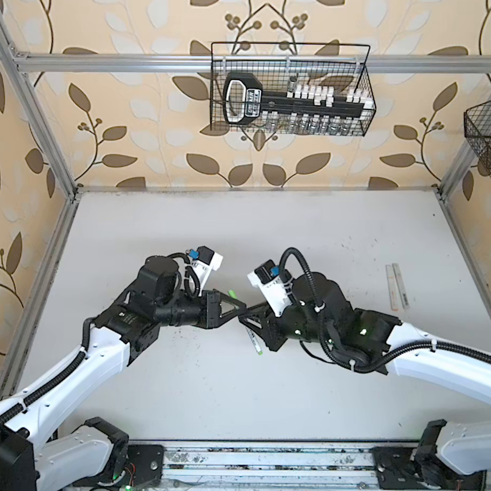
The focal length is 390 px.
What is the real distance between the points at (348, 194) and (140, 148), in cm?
65.6
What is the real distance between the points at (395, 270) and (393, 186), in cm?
34.6
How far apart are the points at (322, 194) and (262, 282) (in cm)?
62.1
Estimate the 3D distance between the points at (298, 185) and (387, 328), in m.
0.750
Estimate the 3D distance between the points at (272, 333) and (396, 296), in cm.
46.8
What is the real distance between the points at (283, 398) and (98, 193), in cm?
82.3
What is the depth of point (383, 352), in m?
0.543
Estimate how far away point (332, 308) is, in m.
0.577
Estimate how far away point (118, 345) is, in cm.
55.6
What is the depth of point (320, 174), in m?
1.230
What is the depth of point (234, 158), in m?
1.202
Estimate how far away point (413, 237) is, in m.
1.113
